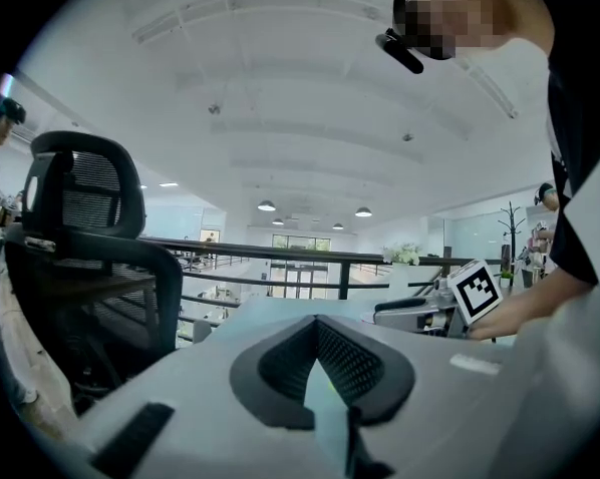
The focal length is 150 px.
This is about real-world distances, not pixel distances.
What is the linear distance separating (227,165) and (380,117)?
430.3 centimetres

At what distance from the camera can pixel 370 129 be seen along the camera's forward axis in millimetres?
2719

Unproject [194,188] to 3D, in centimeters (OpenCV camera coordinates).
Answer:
(-262.1, -124.9, 329.1)

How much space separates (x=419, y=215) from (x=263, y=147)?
500.8 cm

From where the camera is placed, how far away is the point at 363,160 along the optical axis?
382.5 centimetres

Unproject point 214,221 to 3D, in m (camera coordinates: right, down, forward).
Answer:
(-3.216, -0.663, 5.332)

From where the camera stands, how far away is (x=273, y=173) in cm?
493.9

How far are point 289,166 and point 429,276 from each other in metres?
4.918

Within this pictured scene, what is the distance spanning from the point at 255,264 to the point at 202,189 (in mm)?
5188

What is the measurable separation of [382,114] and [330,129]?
1.178 metres

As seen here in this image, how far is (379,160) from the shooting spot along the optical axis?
3.672 meters

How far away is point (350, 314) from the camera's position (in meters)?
0.610

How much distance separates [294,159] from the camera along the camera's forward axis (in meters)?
4.259

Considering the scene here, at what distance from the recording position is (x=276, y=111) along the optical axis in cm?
260.2

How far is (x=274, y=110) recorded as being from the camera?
257.9 centimetres

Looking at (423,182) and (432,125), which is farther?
(423,182)

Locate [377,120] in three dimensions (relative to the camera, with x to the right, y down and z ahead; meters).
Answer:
(1.548, -2.476, 2.427)

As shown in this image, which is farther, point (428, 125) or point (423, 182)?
point (423, 182)

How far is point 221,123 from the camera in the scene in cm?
283.1

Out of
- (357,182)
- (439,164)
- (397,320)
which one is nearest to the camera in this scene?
(397,320)

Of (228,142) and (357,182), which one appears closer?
(228,142)

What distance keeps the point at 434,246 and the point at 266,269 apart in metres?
7.797

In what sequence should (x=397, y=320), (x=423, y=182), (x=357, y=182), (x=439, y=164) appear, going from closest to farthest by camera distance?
(x=397, y=320), (x=439, y=164), (x=423, y=182), (x=357, y=182)
